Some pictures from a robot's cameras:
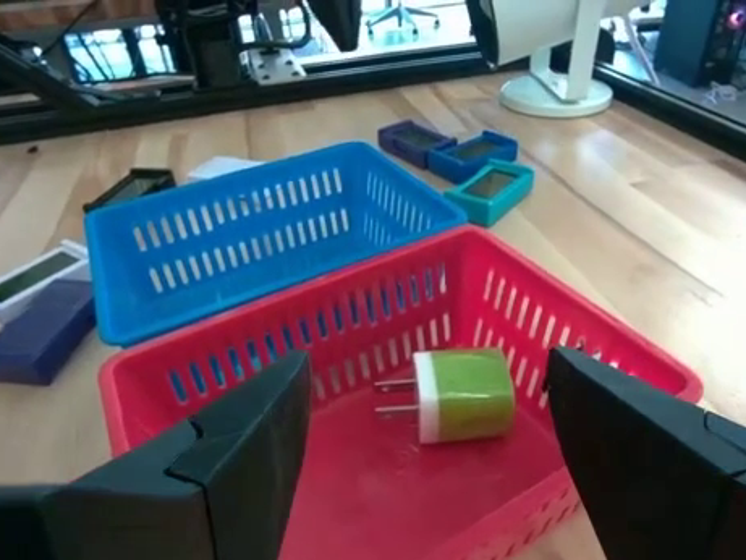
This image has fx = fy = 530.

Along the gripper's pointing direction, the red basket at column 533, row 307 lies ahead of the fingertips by 93 mm.
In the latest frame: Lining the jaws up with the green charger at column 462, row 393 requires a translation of 15 mm to the right and 47 mm down.
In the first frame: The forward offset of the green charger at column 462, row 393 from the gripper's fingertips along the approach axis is 72 mm.
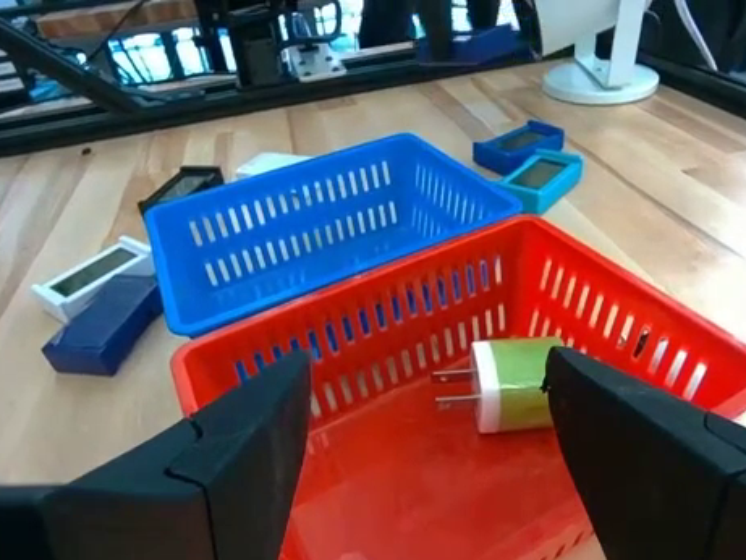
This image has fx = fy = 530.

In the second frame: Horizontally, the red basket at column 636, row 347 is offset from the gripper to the right.
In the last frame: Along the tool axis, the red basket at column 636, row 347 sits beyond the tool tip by 75 mm.
